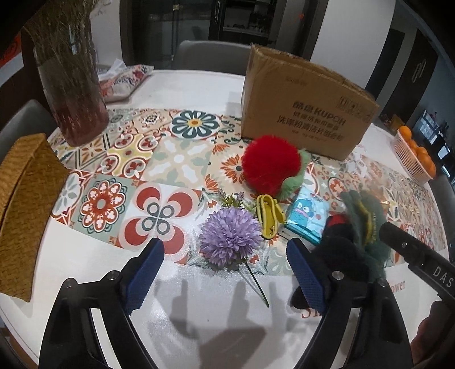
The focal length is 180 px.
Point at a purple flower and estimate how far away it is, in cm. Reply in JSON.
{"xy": [229, 237], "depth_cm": 14.5}
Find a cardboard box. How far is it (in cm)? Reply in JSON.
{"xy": [293, 99], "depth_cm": 21.5}
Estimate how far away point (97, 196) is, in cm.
20.4
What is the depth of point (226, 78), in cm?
46.6
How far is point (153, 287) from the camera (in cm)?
15.7
